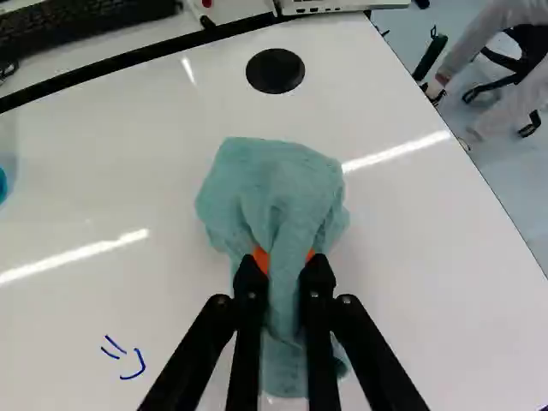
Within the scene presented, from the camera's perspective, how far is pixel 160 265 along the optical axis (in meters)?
0.234

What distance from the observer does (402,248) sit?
238 millimetres

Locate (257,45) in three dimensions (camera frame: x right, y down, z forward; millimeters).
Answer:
(-39, -271, 328)

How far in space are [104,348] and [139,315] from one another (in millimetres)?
47

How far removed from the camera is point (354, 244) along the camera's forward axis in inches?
9.44

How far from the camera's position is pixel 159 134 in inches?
11.20

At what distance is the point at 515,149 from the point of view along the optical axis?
1.136m

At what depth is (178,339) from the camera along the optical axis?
213 millimetres

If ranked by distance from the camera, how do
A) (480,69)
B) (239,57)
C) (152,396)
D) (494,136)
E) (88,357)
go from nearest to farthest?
(152,396)
(88,357)
(239,57)
(494,136)
(480,69)

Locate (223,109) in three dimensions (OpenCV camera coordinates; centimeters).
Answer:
(-8.5, -15.1, 29.5)

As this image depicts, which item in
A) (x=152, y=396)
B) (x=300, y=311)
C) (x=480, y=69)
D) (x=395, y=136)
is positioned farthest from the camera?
(x=480, y=69)

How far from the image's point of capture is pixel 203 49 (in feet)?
1.078

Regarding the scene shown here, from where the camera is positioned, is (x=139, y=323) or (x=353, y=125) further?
(x=353, y=125)

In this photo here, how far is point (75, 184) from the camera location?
0.263 meters

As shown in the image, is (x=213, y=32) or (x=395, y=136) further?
(x=213, y=32)

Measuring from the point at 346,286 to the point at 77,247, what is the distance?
1.044 feet

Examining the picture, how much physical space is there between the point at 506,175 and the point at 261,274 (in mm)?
1597

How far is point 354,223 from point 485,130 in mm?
1162

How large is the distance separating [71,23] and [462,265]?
66.4 centimetres

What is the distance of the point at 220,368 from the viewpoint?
0.677 ft

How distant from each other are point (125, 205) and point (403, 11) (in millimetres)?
2212

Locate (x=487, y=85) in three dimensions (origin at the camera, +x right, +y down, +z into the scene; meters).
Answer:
(1.228, -0.764, 1.173)

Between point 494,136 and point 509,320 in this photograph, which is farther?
point 494,136
